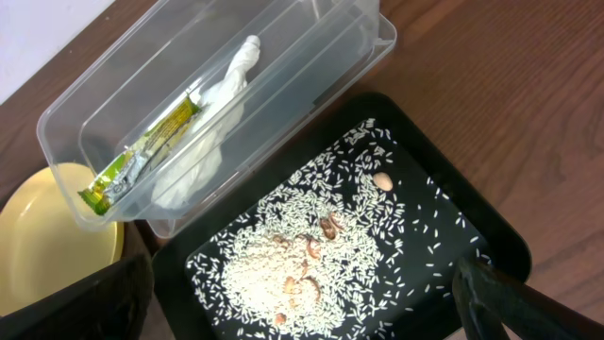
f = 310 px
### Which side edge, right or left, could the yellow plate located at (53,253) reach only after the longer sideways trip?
right

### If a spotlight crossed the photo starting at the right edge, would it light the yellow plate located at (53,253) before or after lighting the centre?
after

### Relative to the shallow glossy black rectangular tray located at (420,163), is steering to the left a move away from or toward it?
away from

